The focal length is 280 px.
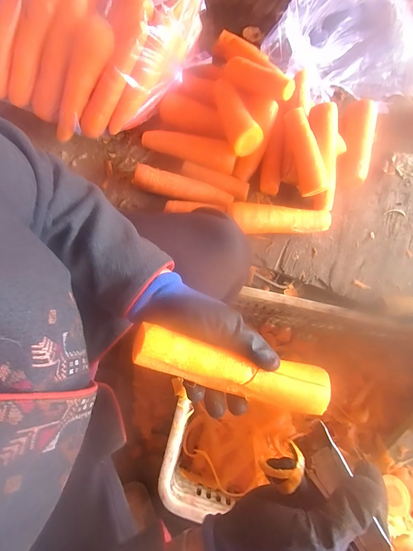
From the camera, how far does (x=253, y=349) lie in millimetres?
266

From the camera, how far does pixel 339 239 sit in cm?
51.8

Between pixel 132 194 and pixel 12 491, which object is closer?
pixel 12 491

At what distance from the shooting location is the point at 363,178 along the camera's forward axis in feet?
1.71

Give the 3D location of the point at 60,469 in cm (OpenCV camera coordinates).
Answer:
(-11.3, 15.0, 21.8)

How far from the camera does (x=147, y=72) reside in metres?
0.47

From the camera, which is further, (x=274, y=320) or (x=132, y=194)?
(x=274, y=320)

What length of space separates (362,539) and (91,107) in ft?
2.19

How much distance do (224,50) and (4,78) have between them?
0.44m

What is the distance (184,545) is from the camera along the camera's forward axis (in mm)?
242

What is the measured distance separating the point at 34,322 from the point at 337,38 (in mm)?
780

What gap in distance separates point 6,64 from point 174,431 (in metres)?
0.67

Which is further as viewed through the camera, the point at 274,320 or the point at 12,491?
the point at 274,320

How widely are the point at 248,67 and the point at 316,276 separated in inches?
15.55

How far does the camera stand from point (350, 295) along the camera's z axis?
48.7 cm

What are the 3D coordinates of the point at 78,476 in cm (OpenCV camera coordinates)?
(-14.9, 23.3, 32.7)

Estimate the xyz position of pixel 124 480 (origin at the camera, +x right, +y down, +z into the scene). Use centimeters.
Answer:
(-19.2, 48.0, 66.1)

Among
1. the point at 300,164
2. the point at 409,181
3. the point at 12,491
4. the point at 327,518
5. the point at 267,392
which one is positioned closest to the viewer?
the point at 12,491

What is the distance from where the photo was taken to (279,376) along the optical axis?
272 millimetres

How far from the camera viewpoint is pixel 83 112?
1.698 feet

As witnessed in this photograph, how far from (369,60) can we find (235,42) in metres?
0.29

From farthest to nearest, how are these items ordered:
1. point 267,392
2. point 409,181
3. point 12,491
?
point 409,181 → point 267,392 → point 12,491

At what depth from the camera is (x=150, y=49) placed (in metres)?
0.46
